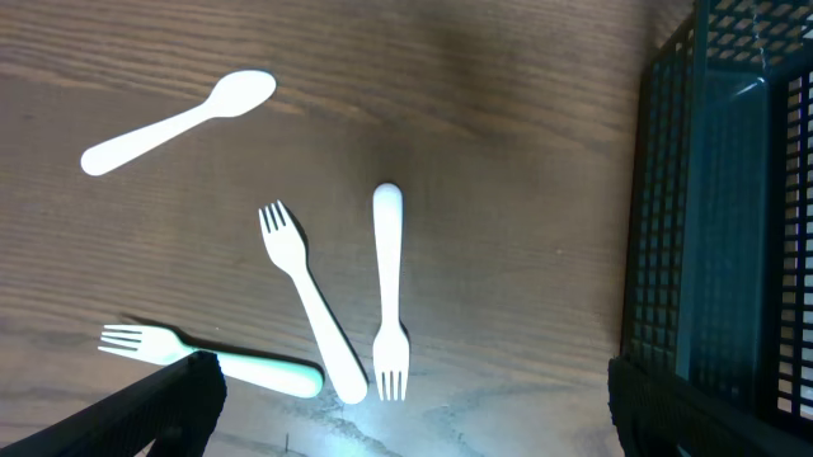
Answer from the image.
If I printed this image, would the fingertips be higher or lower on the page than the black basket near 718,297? lower
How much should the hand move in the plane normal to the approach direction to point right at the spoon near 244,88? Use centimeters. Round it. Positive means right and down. (-13, -3)
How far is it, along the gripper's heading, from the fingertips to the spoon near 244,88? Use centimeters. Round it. 27
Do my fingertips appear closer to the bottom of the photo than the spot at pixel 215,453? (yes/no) no
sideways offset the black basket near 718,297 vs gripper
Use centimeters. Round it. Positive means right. 23
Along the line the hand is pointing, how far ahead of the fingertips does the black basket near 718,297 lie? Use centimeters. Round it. 18
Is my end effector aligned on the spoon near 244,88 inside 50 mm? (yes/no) no
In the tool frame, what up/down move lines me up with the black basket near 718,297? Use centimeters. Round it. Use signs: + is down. 11
